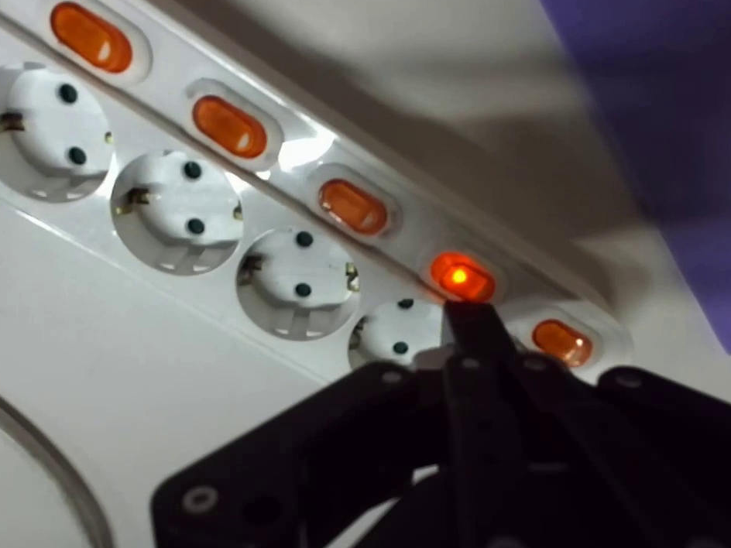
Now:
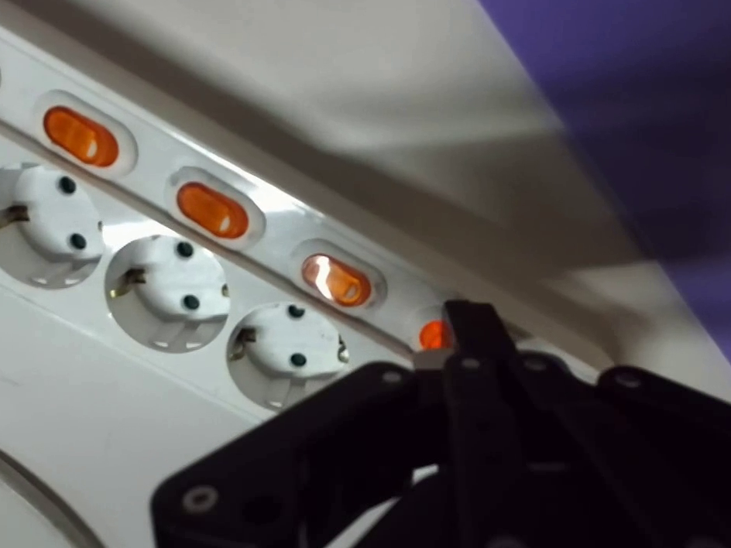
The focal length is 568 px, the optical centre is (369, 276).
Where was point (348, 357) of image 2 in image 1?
[358, 287]
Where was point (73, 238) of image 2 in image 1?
[72, 152]
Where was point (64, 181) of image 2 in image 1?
[64, 89]
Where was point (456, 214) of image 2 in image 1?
[466, 151]
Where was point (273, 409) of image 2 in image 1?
[280, 335]
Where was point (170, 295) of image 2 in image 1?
[174, 218]
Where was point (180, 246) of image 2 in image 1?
[187, 167]
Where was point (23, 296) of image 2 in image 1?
[21, 208]
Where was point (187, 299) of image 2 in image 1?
[191, 223]
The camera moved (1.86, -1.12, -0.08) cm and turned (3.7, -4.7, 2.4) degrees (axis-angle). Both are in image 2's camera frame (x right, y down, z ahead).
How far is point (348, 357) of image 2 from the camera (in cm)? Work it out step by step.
Same point in image 1: (358, 287)
Lens distortion: small
Without the rotation = (358, 287) rotated by (-3.7, 4.7, -2.4) degrees = (406, 323)
Parallax in x = 406 - 348 = 58 px
Pixels from centre = 406 - 369 = 37 px
Depth = (focal length * move right - pixels from centre * move ahead) / parallax = (568 * 1.86 - 37 * (-0.08)) / 58 = (1056.48 - (-2.96)) / 58 = 1059.44 / 58 = 18.3 cm
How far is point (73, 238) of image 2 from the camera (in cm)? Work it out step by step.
Same point in image 1: (72, 152)
Lens distortion: small
Without the rotation = (72, 152) rotated by (-3.7, 4.7, -2.4) degrees = (128, 205)
Parallax in x = 128 - 73 = 55 px
Pixels from centre = 128 - 369 = -241 px
Depth = (focal length * move right - pixels from centre * move ahead) / parallax = (568 * 1.86 - (-241) * (-0.08)) / 55 = (1056.48 - 19.28) / 55 = 1037.2 / 55 = 18.9 cm
